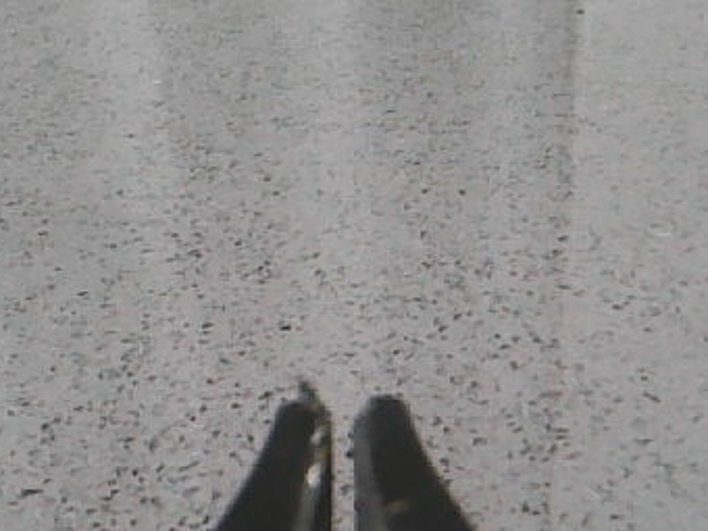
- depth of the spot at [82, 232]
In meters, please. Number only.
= 0.310
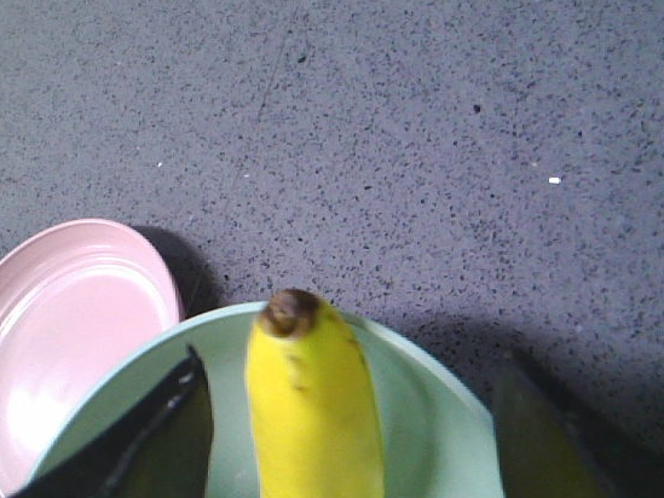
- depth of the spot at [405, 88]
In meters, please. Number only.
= 0.338
